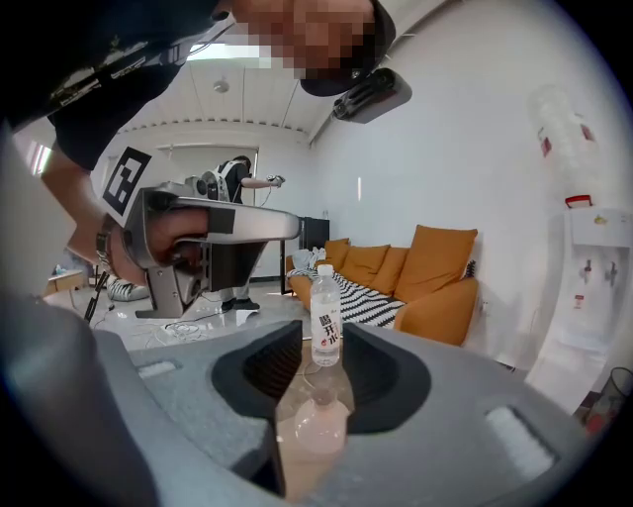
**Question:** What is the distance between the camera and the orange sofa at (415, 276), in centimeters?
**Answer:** 80.8 cm.

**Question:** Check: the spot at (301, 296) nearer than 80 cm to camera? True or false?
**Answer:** False.

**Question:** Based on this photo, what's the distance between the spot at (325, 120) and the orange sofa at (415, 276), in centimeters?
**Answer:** 285.1 cm.

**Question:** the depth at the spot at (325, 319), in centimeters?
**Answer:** 28.7 cm.

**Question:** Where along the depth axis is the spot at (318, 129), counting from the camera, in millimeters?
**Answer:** 2351 mm.

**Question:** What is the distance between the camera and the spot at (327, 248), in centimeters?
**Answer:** 202.7 cm.

